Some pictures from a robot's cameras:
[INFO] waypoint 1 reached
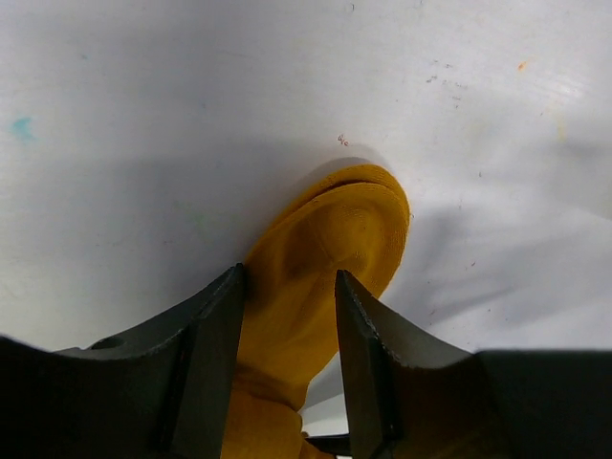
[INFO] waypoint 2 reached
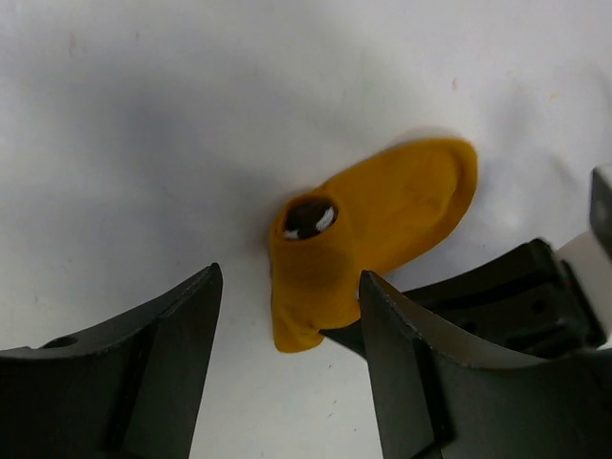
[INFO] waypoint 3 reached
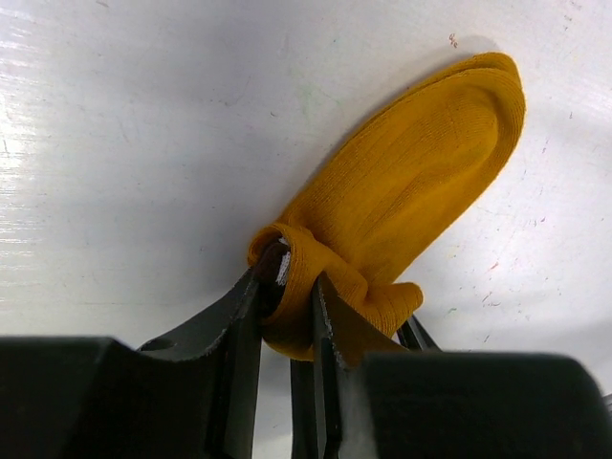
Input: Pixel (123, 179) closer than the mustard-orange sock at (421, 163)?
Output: Yes.
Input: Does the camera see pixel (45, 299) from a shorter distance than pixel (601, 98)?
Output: Yes.
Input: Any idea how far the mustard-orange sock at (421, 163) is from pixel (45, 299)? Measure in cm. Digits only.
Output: 15.0
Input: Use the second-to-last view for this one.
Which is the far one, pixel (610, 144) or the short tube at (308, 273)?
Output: pixel (610, 144)
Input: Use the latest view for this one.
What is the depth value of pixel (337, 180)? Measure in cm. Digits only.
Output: 14.7
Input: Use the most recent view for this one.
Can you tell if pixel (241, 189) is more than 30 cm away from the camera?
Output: No.
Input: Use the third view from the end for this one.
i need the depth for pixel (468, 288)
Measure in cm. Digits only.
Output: 25.5
